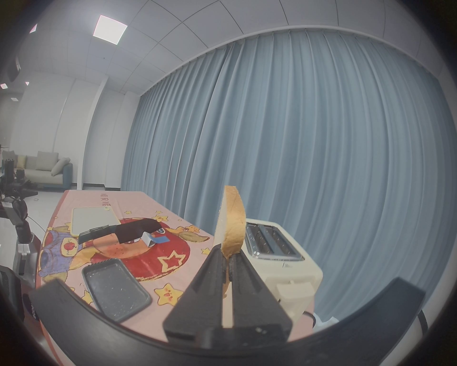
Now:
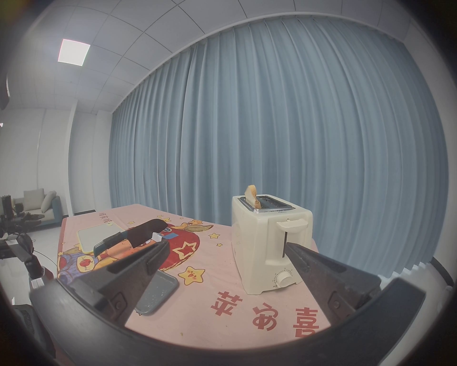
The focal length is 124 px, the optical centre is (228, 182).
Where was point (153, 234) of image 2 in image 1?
[144, 233]
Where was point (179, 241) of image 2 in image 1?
[168, 249]
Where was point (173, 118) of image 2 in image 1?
[196, 113]
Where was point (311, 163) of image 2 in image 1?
[330, 191]
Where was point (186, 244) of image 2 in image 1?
[174, 254]
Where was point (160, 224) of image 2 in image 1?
[154, 224]
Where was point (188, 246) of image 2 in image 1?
[175, 258]
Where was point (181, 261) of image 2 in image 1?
[162, 274]
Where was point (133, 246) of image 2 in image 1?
[120, 241]
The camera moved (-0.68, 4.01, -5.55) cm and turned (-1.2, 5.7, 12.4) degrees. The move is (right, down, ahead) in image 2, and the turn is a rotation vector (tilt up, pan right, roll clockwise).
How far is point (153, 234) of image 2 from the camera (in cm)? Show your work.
In image 1: (144, 233)
Lens distortion: too large to triangulate
Depth by eye: about 36.9 cm
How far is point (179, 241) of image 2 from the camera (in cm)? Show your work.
In image 1: (168, 249)
Lens distortion: too large to triangulate
Depth by eye: about 37.5 cm
